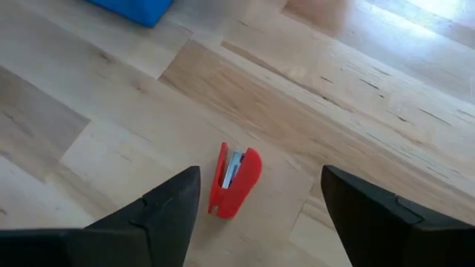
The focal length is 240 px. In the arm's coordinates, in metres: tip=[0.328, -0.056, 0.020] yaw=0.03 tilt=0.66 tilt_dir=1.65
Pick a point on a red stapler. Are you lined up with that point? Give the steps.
Red stapler: at (236, 177)
Spot straight below the gripper: (262, 181)
Gap right in the image ~ -0.014 m
Gap up in the image ~ 0.000 m
Image right, in the arm's axes = (cos(yaw), sin(yaw)) = (cos(0.03), sin(0.03)) = (1.000, 0.030)
Image up, in the arm's axes = (-sin(yaw), cos(yaw)) = (-0.030, 1.000)
Move = gap right * image right + gap up * image up = -0.014 * (1.000, 0.030) + 0.000 * (-0.030, 1.000) = (-0.014, 0.000) m
Goal = tip + move = (0.328, -0.056) + (-0.014, 0.000) = (0.314, -0.056) m
Length of the move = sqrt((-0.014)**2 + 0.000**2) = 0.014 m
Lined up (within 0.02 m)? 0.014 < 0.02, so yes
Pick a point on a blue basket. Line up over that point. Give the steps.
Blue basket: at (144, 11)
Spot straight below the gripper: (262, 181)
Gap right in the image ~ -0.075 m
Gap up in the image ~ 0.106 m
Image right, in the arm's axes = (cos(yaw), sin(yaw)) = (cos(0.03), sin(0.03)) = (1.000, 0.030)
Image up, in the arm's axes = (-sin(yaw), cos(yaw)) = (-0.030, 1.000)
Move = gap right * image right + gap up * image up = -0.075 * (1.000, 0.030) + 0.106 * (-0.030, 1.000) = (-0.078, 0.104) m
Goal = tip + move = (0.328, -0.056) + (-0.078, 0.104) = (0.250, 0.048) m
Length of the move = sqrt((-0.078)**2 + 0.104**2) = 0.130 m
Lined up to begin with (within 0.02 m)? 0.130 >= 0.02, so no
